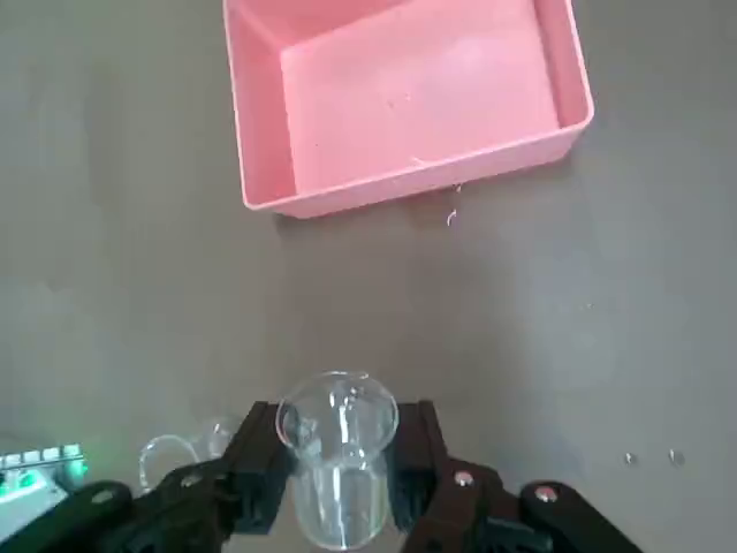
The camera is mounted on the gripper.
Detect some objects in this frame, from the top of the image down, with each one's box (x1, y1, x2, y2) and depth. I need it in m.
pink plastic bin: [225, 0, 593, 218], 0.524 m
small metal screw: [669, 449, 685, 467], 0.395 m
small metal screw: [454, 471, 474, 487], 0.102 m
small metal screw: [535, 486, 559, 503], 0.095 m
small metal screw: [91, 490, 115, 505], 0.092 m

